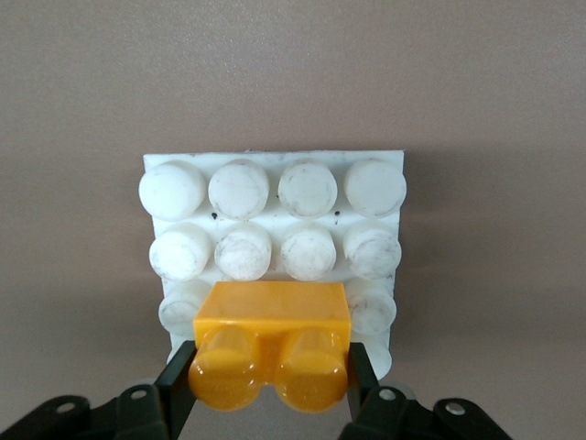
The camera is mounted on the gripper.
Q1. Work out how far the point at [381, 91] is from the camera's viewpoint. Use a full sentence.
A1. The distance from the camera to the point at [381, 91] is 0.169 m.

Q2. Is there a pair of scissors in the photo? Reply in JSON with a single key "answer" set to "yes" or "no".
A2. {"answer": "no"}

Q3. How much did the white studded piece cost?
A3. I can't tell its price from the photo.

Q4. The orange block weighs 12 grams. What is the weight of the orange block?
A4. The orange block weighs 12 grams.

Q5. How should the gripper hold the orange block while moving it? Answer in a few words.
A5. Firmly, by its opposite sides.

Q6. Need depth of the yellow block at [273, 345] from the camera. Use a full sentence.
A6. The distance from the camera to the yellow block at [273, 345] is 0.144 m.

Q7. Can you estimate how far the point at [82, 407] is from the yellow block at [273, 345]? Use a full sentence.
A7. The estimated distance from the point at [82, 407] to the yellow block at [273, 345] is 0.067 m.

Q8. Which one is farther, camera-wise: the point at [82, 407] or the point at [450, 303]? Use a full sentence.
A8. Given the point at [82, 407] and the point at [450, 303], the farther one from the lens is the point at [450, 303].

